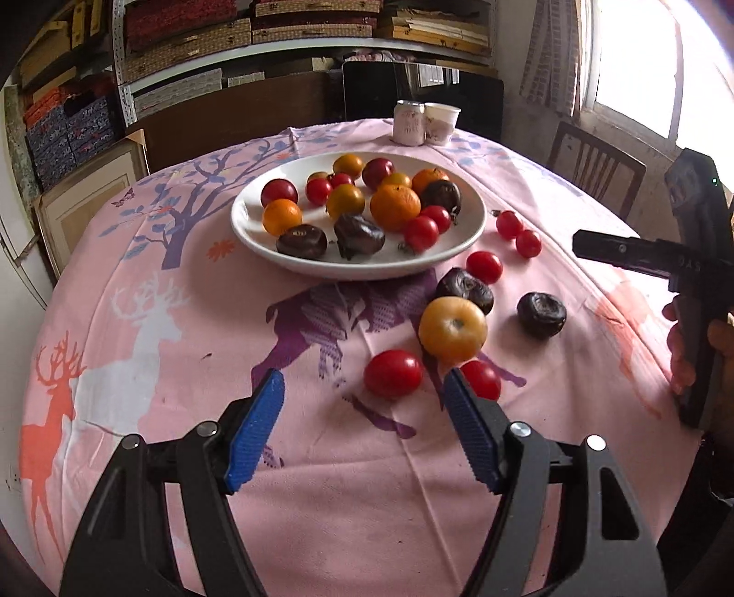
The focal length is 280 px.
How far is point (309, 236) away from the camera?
220 millimetres

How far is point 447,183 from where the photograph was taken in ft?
0.847

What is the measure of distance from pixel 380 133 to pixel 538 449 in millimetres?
635

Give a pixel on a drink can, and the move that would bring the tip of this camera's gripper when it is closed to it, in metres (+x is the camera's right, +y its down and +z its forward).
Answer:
(409, 122), offset (0.089, -0.379, 0.327)

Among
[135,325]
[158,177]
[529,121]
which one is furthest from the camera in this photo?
[529,121]

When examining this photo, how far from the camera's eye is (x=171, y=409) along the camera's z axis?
14.6cm

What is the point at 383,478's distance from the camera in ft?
0.419

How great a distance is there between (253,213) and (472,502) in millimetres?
303

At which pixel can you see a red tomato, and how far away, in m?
(393, 373), 0.147 m

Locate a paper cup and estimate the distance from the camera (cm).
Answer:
(441, 123), 46.2 cm

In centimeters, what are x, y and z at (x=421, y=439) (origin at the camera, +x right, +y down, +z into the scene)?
(3.3, 7.7, 14.3)

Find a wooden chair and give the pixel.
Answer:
[596, 170]

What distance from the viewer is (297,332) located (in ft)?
0.633

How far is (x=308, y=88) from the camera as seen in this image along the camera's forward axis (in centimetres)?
92.8

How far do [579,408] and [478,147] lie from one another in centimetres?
53.0

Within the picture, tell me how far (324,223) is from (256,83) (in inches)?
41.73

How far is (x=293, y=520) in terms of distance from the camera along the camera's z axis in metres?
0.109

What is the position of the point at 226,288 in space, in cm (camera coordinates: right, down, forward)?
(-11.6, -1.2, 22.1)

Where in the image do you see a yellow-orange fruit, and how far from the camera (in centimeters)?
(452, 328), 16.1 centimeters

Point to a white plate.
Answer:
[257,239]

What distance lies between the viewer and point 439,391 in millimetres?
164

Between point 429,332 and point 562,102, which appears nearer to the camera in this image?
point 429,332

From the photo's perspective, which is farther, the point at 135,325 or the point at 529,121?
the point at 529,121
